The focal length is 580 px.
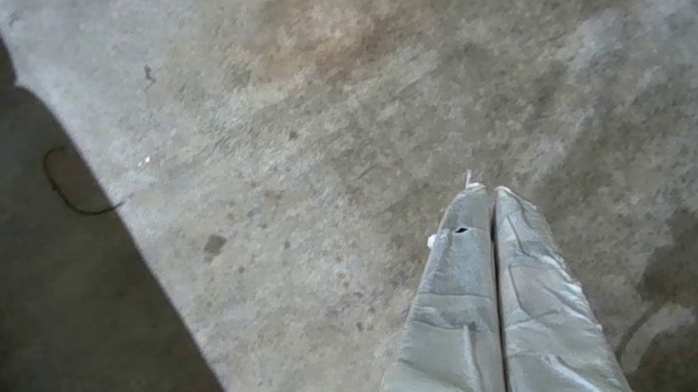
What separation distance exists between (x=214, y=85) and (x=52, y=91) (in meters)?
0.173

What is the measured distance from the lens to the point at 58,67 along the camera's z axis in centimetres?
65.9

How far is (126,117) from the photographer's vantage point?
0.640m

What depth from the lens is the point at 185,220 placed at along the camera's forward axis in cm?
61.9

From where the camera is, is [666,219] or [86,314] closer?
[666,219]

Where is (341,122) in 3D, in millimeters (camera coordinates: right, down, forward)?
(-5, -74, 599)

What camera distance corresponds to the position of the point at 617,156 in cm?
54.6

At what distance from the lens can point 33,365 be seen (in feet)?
2.076

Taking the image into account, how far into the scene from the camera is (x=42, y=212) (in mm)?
647

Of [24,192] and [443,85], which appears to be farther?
[24,192]

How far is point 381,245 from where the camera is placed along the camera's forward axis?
58.0cm

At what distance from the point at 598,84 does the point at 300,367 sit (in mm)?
415

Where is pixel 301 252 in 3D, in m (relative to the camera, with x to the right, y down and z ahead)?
(-0.045, 0.059, 0.594)

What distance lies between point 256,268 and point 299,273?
4.4cm

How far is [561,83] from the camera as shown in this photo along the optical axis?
563 mm

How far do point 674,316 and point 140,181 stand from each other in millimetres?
558

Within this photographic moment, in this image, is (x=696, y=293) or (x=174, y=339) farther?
(x=174, y=339)

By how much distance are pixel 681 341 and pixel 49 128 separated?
0.683 metres

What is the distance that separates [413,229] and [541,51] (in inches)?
8.73

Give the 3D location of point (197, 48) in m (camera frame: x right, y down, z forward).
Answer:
(-0.152, -0.150, 0.634)

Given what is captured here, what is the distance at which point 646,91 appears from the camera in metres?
0.547
